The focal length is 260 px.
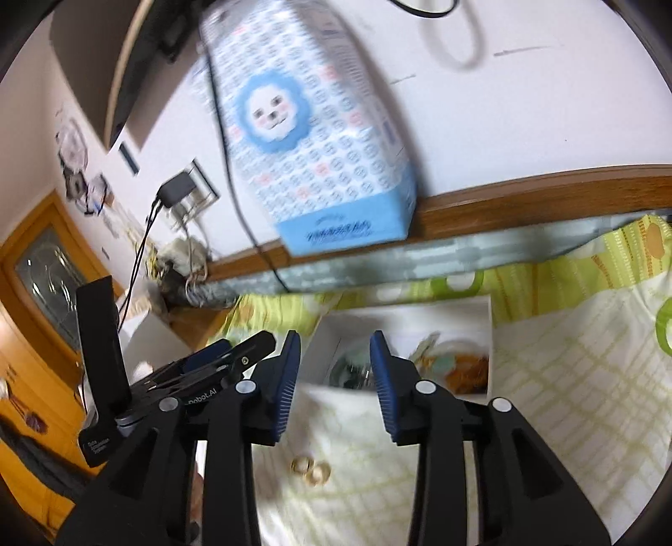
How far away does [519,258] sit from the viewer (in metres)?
0.25

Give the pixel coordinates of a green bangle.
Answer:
(353, 374)

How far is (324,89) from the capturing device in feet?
0.52

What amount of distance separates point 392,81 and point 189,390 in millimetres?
302

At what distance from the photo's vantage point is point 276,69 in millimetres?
152

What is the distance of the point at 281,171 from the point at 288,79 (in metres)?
0.09

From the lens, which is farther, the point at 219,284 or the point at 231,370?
the point at 219,284

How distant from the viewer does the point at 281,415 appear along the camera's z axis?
7.1 centimetres

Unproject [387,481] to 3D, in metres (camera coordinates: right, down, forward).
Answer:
(0.044, 0.166, 0.156)

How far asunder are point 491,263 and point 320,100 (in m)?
0.26

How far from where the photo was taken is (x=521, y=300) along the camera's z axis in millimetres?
209

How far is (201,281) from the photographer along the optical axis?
0.57m

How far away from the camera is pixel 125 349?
37.0 centimetres

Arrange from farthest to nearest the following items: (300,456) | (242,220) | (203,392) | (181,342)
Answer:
(181,342) → (242,220) → (300,456) → (203,392)

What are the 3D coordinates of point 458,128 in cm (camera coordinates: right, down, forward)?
(12.4, -14.6, 20.3)

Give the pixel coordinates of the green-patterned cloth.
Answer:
(567, 378)

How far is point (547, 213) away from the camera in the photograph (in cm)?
17.8

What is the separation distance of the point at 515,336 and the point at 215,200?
0.49m

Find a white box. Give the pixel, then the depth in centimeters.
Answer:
[403, 319], 25.0 centimeters

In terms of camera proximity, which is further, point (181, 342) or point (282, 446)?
point (181, 342)
